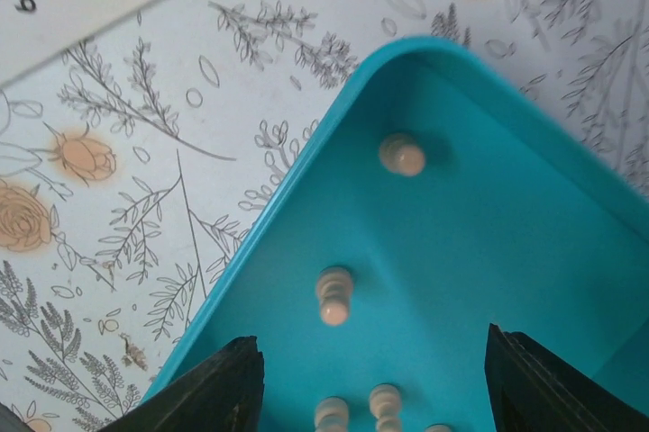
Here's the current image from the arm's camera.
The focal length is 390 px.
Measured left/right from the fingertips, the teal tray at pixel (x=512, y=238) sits 2.2 inches right.
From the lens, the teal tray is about 6.7 inches away.
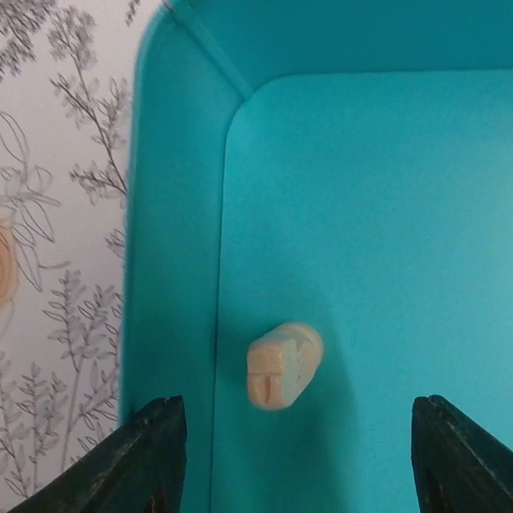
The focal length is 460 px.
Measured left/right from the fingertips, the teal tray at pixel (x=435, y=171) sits 1.5 inches right.
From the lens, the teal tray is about 5.1 inches away.
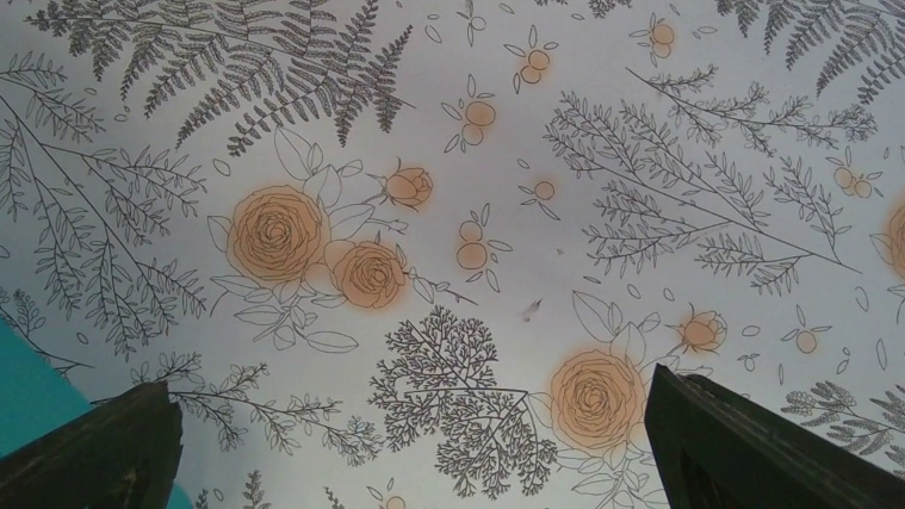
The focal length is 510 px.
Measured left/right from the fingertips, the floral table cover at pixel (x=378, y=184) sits 0.8 inches left.
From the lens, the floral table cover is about 8.4 inches away.
